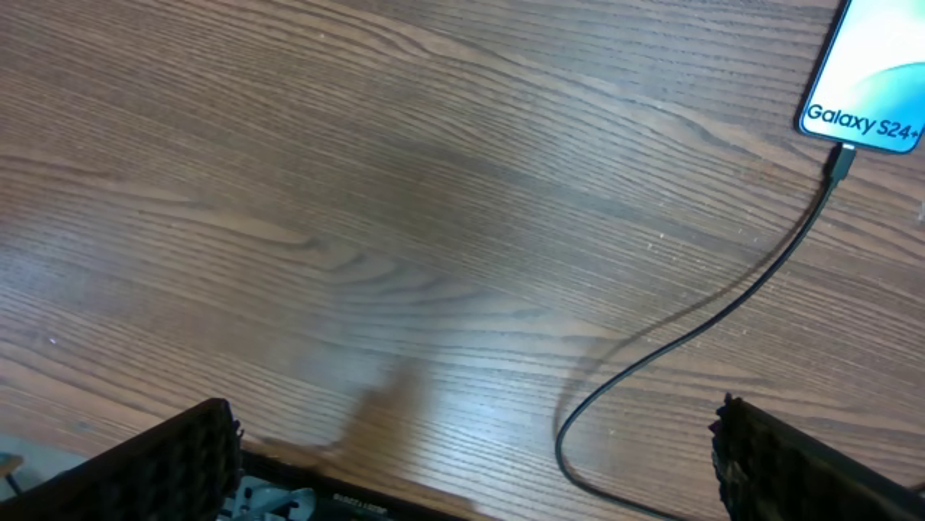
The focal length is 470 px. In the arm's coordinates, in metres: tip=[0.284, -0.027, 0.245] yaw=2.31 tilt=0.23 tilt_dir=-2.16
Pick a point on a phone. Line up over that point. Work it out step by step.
Phone: pixel (865, 100)
Where the gripper would land: (482, 228)
Offset right in the picture: about 0.242 m
Offset up in the picture: about 0.089 m
Picture right, in the arm's axes = (cos(yaw), sin(yaw)) = (cos(2.31), sin(2.31)) = (-0.674, 0.739)
Picture up, in the arm's axes = (-sin(yaw), cos(yaw)) = (-0.739, -0.674)
Move = offset right * picture right + offset up * picture up = 0.242 * (-0.674, 0.739) + 0.089 * (-0.739, -0.674) = (-0.229, 0.119) m
Target = tip + move = (0.284, -0.027) + (-0.229, 0.119) = (0.055, 0.092) m
Length of the move = sqrt((-0.229)^2 + 0.119^2) = 0.258 m
Lined up before moving (within 0.02 m)? 0.258 >= 0.02, so no
